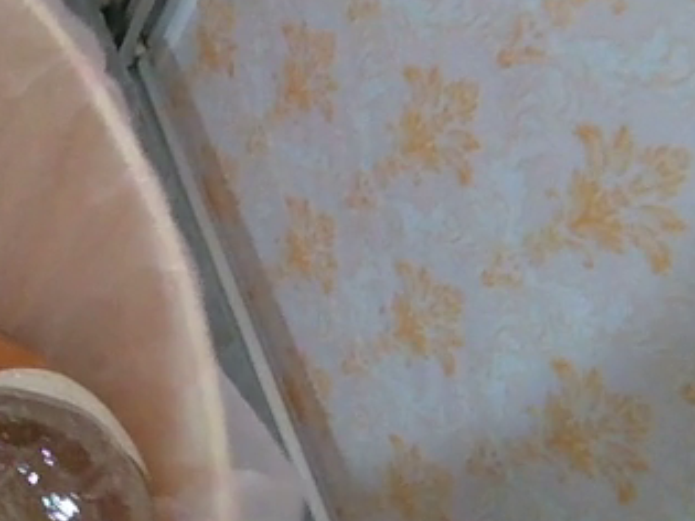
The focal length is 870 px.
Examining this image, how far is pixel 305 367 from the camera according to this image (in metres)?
0.511

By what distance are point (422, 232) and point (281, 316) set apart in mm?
141

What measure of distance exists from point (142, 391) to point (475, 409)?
11.27 inches

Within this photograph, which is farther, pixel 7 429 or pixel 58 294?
pixel 58 294

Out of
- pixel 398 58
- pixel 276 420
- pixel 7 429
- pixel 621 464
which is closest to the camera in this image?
pixel 7 429

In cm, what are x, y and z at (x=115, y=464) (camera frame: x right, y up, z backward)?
(-3.6, -3.2, -13.0)

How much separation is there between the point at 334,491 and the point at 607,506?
190 mm

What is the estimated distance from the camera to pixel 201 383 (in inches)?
5.06

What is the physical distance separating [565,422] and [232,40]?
0.924ft

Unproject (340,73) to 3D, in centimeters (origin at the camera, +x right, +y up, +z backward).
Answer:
(-0.5, 9.3, -43.3)

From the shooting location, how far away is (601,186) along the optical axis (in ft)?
1.089

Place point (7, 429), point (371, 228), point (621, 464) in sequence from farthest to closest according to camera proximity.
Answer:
point (371, 228) → point (621, 464) → point (7, 429)

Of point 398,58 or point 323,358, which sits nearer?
point 398,58

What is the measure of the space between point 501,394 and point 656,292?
0.094 m

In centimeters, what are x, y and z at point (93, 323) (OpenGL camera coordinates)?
(-4.7, -1.2, -15.6)

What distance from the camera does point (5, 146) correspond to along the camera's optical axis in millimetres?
166

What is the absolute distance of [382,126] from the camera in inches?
16.44

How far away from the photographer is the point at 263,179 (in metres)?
0.506

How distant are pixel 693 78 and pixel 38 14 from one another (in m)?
0.225

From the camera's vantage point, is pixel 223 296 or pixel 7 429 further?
pixel 223 296

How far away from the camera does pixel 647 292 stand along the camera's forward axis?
326 mm

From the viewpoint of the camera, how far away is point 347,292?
46.7 cm

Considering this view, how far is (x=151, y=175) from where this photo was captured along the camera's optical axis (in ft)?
0.448
